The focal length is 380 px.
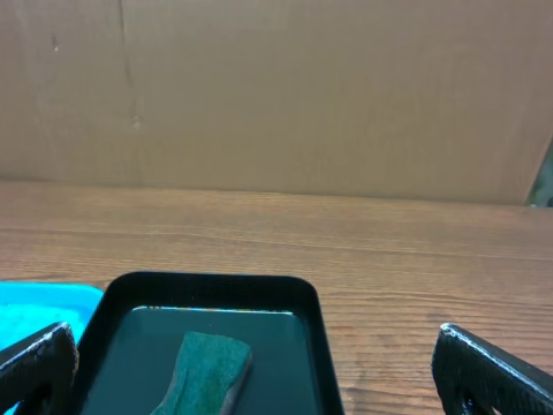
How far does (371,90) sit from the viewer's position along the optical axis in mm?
555

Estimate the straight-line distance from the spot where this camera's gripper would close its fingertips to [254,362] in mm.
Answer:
234

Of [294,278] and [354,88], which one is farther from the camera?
[354,88]

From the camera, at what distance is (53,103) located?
54.6 centimetres

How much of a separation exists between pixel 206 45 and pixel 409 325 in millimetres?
434

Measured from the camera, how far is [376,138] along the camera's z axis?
1.942ft

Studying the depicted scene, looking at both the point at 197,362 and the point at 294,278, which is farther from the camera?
the point at 294,278

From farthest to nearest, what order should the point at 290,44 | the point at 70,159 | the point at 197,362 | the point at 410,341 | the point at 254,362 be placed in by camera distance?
the point at 70,159 > the point at 290,44 > the point at 410,341 > the point at 254,362 > the point at 197,362

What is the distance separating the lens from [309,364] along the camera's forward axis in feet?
1.018

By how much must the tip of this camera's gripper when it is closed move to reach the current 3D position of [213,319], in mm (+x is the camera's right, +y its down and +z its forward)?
(-53, 71, 254)

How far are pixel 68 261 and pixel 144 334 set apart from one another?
166mm

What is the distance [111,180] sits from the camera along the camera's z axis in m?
0.612

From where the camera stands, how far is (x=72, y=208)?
0.538 meters

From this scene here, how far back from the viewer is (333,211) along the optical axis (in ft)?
1.922

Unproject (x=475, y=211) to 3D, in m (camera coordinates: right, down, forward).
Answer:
(0.320, 0.006, 0.624)

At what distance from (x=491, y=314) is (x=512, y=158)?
0.329m

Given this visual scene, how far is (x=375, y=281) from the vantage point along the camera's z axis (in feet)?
1.411

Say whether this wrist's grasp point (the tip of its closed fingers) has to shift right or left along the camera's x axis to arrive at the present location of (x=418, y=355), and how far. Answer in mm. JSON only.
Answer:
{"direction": "right", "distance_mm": 131}

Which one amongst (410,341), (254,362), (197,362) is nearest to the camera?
(197,362)

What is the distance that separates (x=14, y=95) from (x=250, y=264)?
0.449m

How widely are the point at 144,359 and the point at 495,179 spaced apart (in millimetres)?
598

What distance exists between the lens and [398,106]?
568 millimetres

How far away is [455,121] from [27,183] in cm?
69.8

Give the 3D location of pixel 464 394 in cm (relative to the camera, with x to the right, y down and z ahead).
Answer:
(4.2, 4.1, 8.5)

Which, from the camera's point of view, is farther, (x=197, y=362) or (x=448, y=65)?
(x=448, y=65)

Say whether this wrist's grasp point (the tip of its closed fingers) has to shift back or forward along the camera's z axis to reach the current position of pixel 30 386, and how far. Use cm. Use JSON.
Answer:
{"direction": "back", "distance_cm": 2.1}

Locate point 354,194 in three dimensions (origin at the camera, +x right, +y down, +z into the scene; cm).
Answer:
(13.0, -2.2, 64.0)
